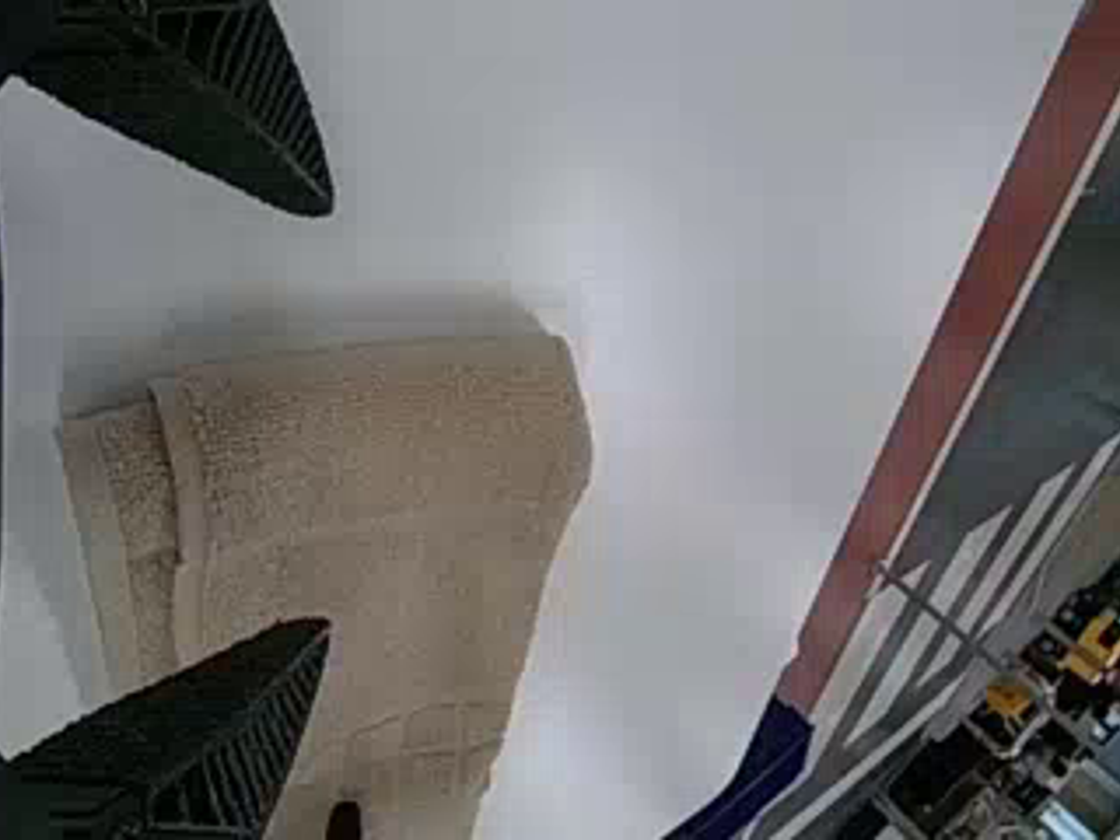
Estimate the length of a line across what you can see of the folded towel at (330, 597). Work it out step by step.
True span ≈ 17.2 cm
Edges: (93, 617), (543, 580)
Span in the image = √((543 - 93)² + (617 - 580)²) = 452 px
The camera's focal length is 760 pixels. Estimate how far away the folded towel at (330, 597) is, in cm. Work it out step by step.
Distance = focal length × true span / span in the image = 760 × 17.2 / 452 = 28.9 cm
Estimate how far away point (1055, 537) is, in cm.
589.2
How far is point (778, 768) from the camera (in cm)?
220.6
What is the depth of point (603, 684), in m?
0.524
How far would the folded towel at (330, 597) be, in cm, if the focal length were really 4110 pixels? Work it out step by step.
Distance = focal length × true span / span in the image = 4110 × 17.2 / 452 = 156.4 cm
